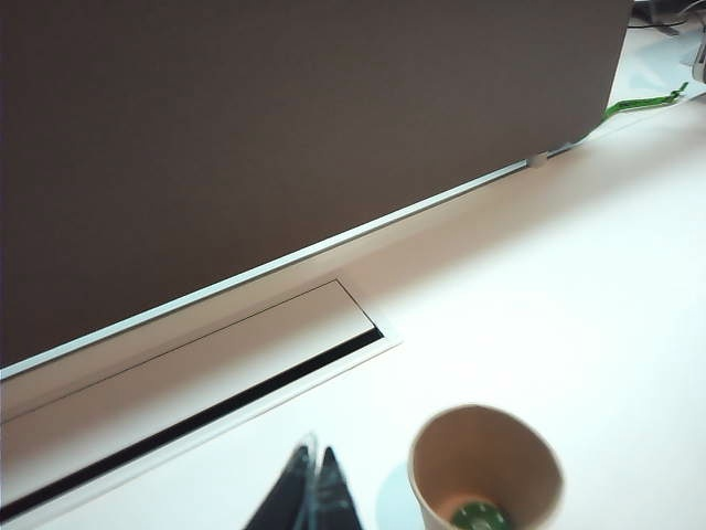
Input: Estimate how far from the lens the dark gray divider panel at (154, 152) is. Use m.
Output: 0.375
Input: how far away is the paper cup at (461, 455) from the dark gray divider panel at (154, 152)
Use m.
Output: 0.300
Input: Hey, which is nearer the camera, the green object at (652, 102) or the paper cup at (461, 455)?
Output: paper cup
